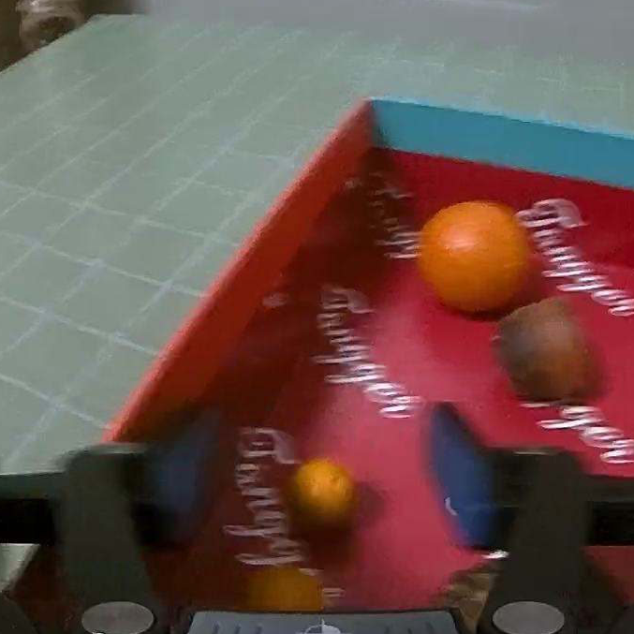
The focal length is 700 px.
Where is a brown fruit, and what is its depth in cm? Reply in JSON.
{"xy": [550, 349], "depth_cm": 19.2}
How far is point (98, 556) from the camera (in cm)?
7.1
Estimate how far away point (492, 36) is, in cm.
50.0
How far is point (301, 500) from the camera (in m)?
0.173
